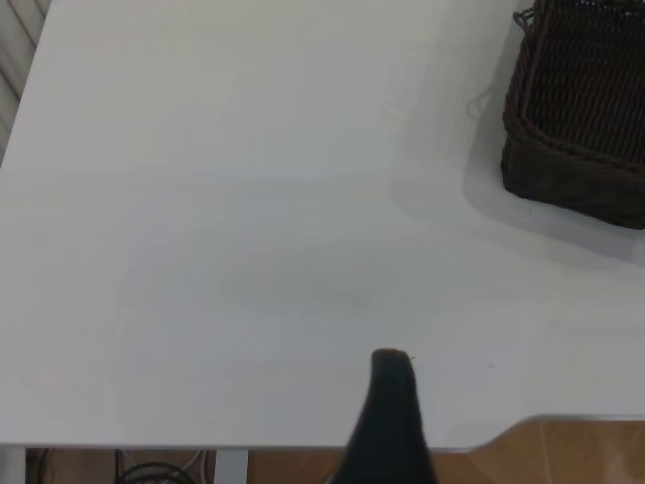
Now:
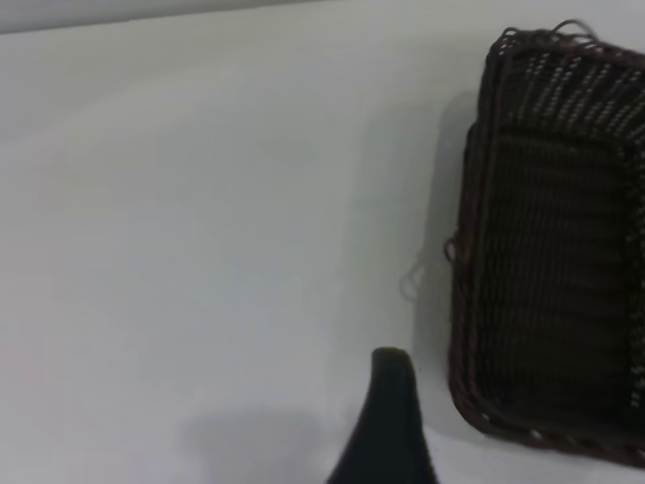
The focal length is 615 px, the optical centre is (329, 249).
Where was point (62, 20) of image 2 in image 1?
out of view
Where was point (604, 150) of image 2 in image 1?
out of view
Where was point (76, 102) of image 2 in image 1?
out of view
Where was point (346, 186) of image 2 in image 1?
[429, 31]
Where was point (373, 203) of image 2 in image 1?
[451, 45]
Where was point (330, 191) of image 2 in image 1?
[415, 33]
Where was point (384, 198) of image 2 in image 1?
[461, 43]
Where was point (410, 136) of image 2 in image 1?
[490, 3]
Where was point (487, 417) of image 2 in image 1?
[534, 145]
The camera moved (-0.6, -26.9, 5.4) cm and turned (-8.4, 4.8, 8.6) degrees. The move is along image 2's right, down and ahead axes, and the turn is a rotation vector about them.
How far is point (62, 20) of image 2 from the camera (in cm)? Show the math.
Same point in image 1: out of view, so can't triangulate
Estimated depth ≈ 59.4 cm
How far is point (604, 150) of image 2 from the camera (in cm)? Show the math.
Same point in image 1: out of view, so can't triangulate
Estimated depth ≈ 55.2 cm
